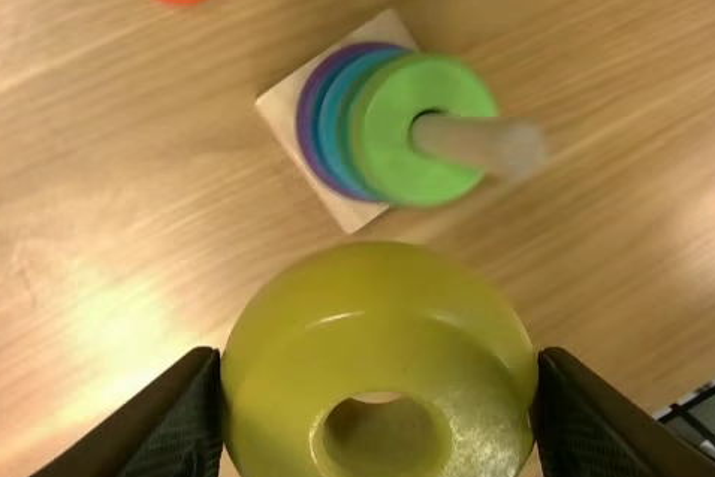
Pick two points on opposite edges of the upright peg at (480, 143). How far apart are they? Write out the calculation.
Actual span ≈ 1.4 cm
Endpoints: (473, 168), (488, 116)
Apparent span = √((488 - 473)² + (168 - 116)²) = 54 px
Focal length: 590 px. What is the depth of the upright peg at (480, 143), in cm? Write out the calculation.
Distance = focal length × actual span / apparent span = 590 × 1.4 / 54 = 15.3 cm
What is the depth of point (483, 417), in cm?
8.0
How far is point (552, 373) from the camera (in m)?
0.083
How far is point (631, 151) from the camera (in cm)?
35.3
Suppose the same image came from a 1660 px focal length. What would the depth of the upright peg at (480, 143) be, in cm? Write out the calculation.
Distance = focal length × actual span / apparent span = 1660 × 1.4 / 54 = 43.0 cm
